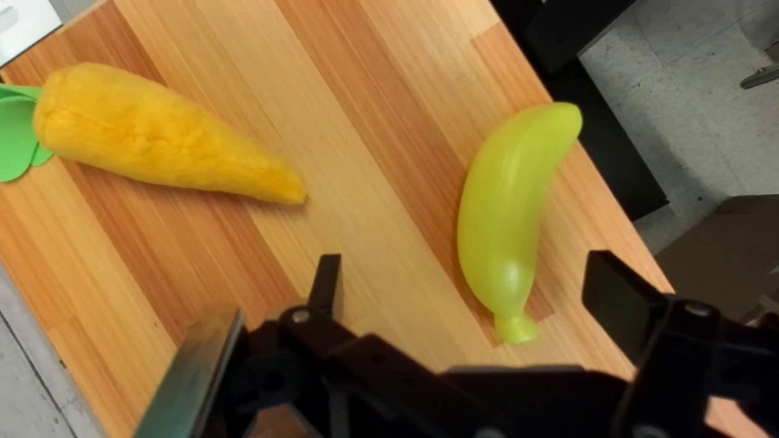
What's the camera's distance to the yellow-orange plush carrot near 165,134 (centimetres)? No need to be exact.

Approximately 18 centimetres.

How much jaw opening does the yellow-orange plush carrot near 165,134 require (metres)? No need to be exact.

Approximately 0.04 metres.

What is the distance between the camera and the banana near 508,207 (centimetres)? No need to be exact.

Approximately 19 centimetres.

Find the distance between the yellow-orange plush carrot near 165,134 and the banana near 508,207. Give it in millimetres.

Approximately 146 millimetres.

